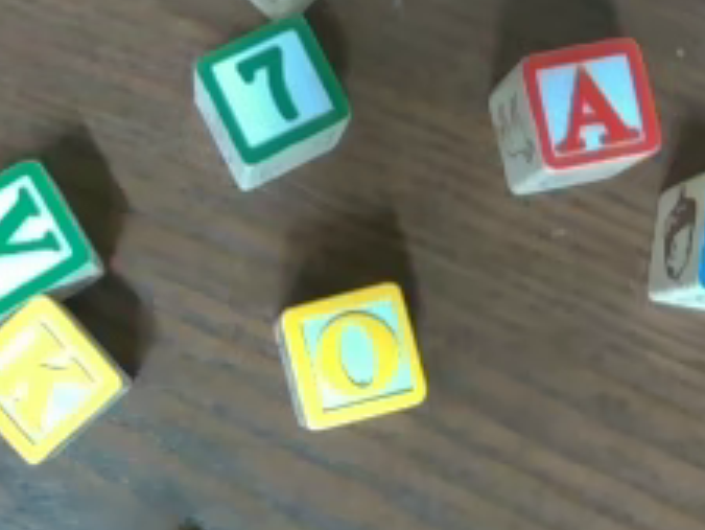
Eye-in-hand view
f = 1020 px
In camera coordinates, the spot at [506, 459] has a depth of 27.8cm.
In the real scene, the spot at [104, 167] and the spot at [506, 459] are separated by 13.3cm, point to point.
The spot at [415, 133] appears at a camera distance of 28.5cm.
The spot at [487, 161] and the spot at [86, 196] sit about 10.9cm from each other.
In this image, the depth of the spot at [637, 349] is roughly 28.6cm.
